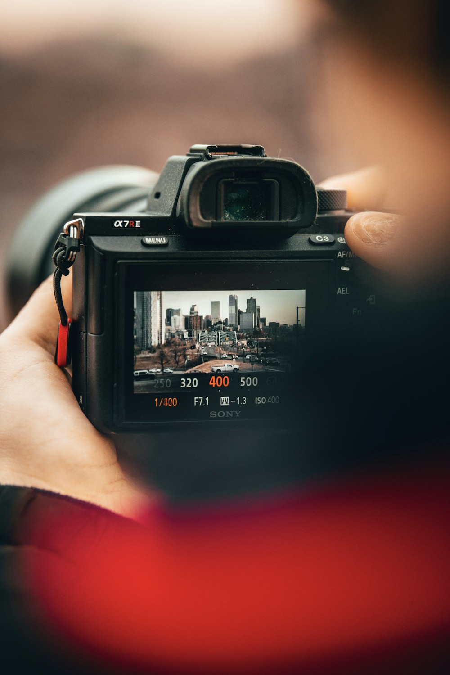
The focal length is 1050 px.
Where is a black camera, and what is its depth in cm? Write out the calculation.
Location: (209, 294)
Edge pixels: (79, 402), (343, 191)
Size in pixels = √((343 − 79)² + (402 − 191)²) = 338 px
Physical size ≈ 11.2 cm
Distance from the camera = focal length × physical size ÷ size in pixels = 1050 × 11.2 ÷ 338 = 34.8 cm
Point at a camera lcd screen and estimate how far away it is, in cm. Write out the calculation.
Location: (219, 340)
Edge pixels: (120, 368), (324, 308)
Size in pixels = √((324 − 120)² + (368 − 308)²) = 213 px
Physical size ≈ 7.1 cm
Distance from the camera = focal length × physical size ÷ size in pixels = 1050 × 7.1 ÷ 213 = 35.0 cm
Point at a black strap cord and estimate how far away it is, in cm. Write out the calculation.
Location: (64, 265)
Edge pixels: (61, 325), (72, 221)
Size in pixels = √((72 − 61)² + (325 − 221)²) = 105 px
Physical size ≈ 3.5 cm
Distance from the camera = focal length × physical size ÷ size in pixels = 1050 × 3.5 ÷ 105 = 35.0 cm
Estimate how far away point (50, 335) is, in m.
0.385
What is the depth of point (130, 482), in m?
0.358
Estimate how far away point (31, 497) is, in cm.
31.4
